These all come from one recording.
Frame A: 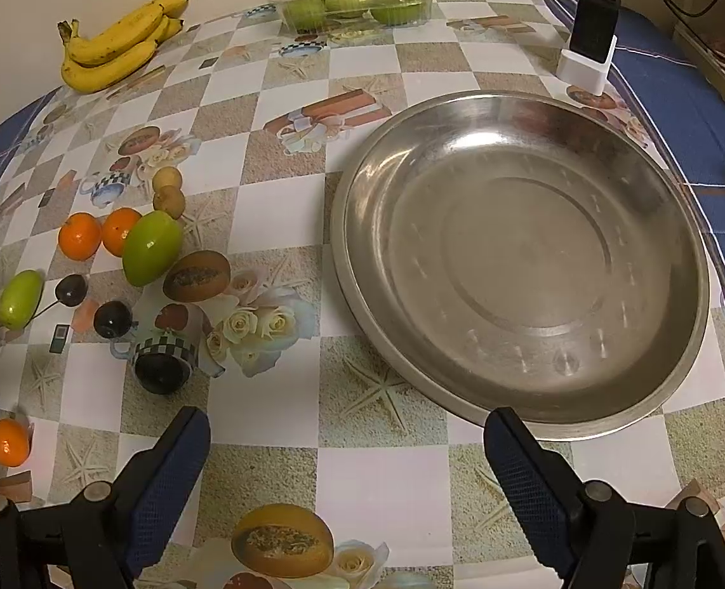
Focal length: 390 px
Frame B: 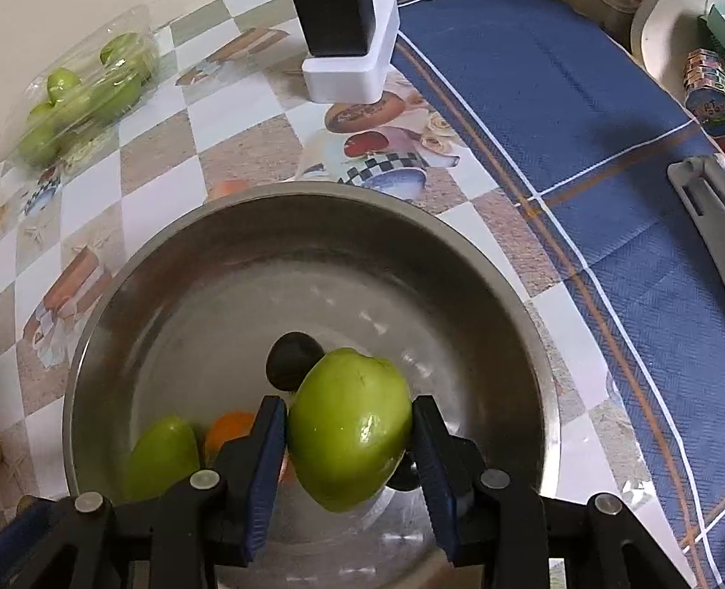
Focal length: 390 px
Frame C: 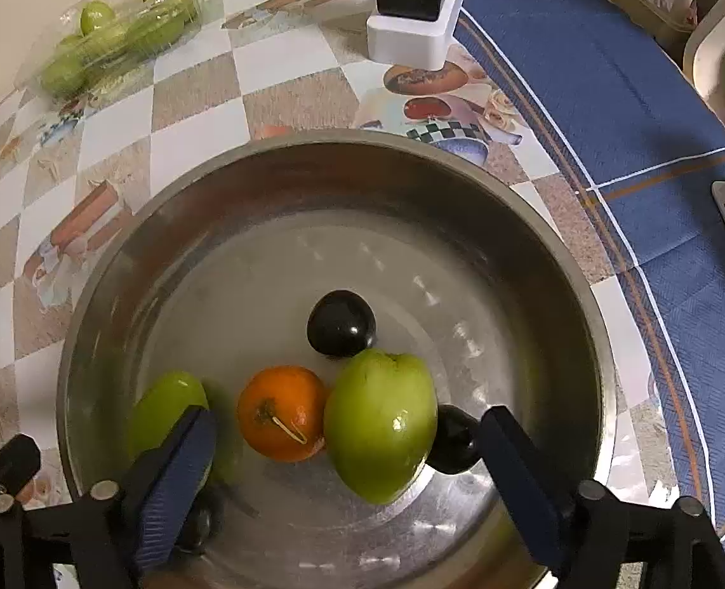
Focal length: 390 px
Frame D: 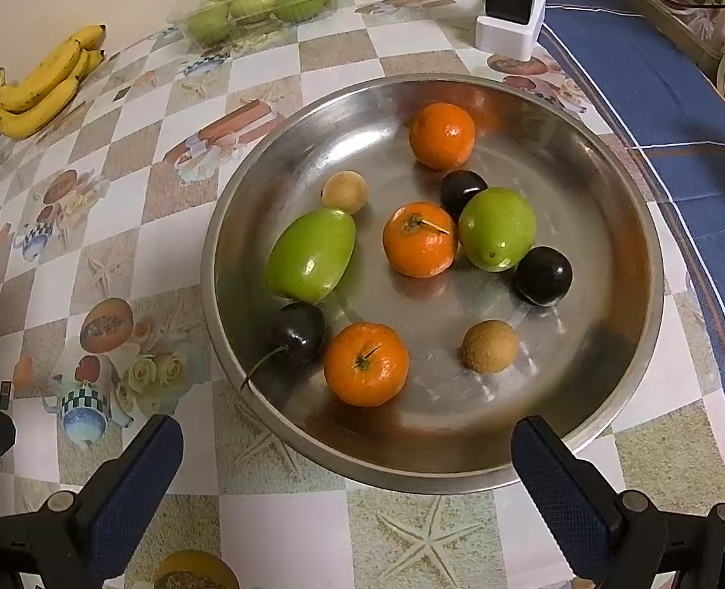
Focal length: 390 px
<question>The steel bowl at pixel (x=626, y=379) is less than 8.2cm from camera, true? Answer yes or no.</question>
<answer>no</answer>
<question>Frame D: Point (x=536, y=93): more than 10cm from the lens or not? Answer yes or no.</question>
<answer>yes</answer>
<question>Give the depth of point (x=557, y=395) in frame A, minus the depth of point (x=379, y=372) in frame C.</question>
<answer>6cm</answer>
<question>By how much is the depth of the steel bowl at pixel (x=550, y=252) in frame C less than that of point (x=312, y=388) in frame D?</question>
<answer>4cm</answer>
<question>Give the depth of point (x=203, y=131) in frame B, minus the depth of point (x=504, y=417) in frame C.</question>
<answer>15cm</answer>
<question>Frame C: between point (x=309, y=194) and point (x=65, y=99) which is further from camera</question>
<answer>point (x=65, y=99)</answer>
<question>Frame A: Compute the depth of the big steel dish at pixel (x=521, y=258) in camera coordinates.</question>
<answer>about 22cm</answer>
